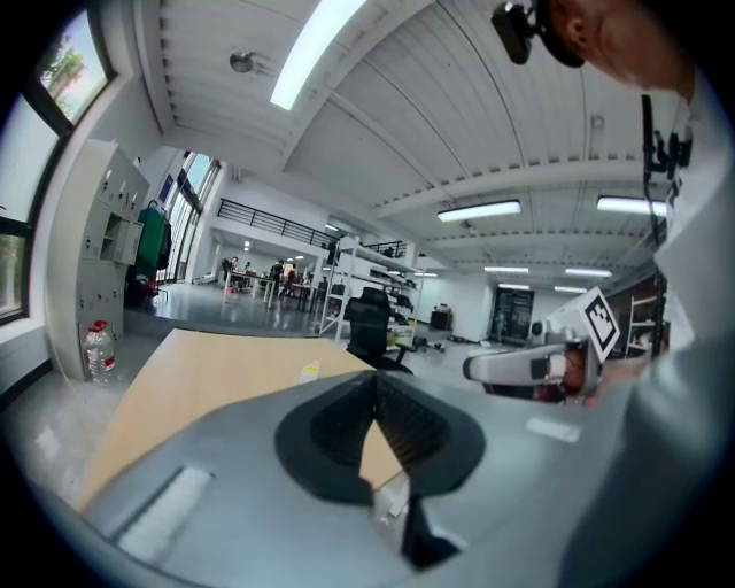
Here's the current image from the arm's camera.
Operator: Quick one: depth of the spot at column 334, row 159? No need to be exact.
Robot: Roughly 1.9 m.
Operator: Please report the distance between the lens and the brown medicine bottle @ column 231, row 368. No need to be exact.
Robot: Not in this picture.
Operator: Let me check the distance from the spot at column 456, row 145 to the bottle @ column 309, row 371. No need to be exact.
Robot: Roughly 2.2 m.
